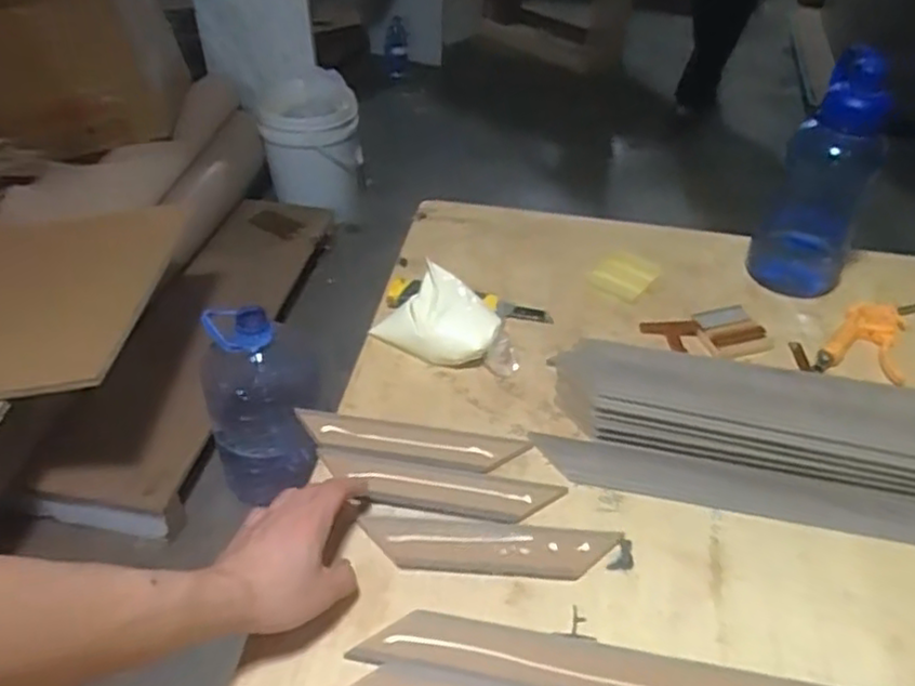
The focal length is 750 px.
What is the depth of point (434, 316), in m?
0.78
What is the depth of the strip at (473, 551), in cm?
62.8
